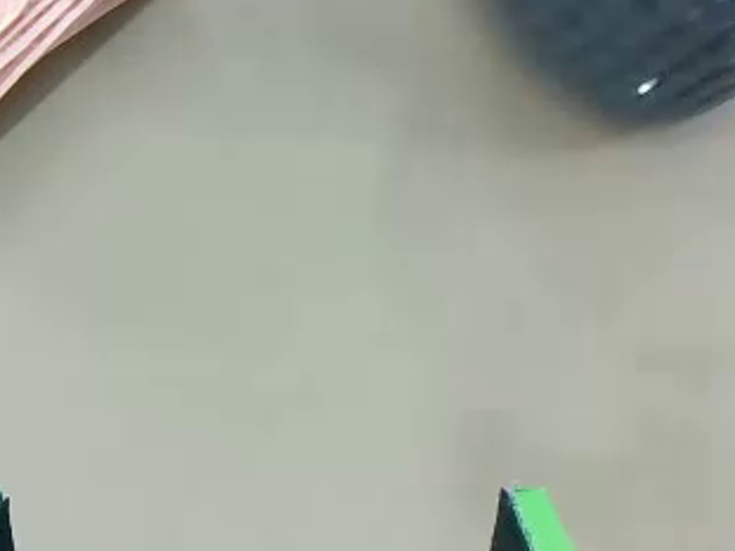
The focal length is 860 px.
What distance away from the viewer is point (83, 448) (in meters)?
0.46

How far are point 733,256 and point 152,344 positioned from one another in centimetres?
38.2

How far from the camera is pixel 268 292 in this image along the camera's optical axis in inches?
19.38

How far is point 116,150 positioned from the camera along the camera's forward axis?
49.7cm

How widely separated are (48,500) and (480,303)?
27.6cm

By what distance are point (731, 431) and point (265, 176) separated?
33.9 centimetres

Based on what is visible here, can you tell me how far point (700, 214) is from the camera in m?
0.55

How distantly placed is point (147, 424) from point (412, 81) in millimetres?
267

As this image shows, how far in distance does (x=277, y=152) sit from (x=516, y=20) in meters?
0.18

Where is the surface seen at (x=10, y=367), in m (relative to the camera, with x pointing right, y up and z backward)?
(-0.203, -0.054, -0.459)

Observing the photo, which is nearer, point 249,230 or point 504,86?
point 249,230

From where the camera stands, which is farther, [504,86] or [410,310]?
[504,86]

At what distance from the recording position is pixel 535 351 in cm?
51.0

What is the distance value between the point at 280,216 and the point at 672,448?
28.3cm

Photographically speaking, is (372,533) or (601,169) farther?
(601,169)

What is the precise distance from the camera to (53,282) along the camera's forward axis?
1.554 ft

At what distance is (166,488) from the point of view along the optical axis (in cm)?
45.9

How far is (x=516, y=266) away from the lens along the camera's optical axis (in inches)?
20.46

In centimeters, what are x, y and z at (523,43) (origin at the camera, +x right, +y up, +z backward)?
(10.6, 15.1, -54.6)

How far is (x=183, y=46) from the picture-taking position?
20.40 inches

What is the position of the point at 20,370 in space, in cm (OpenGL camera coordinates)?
(-19.7, -5.5, -46.0)
